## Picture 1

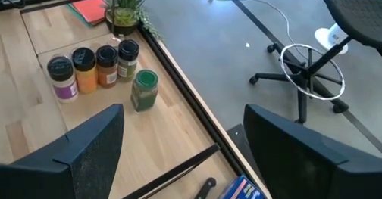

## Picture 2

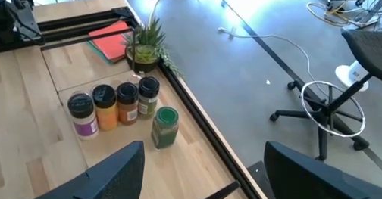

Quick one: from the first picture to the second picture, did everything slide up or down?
down
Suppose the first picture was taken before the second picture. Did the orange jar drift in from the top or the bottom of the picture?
the top
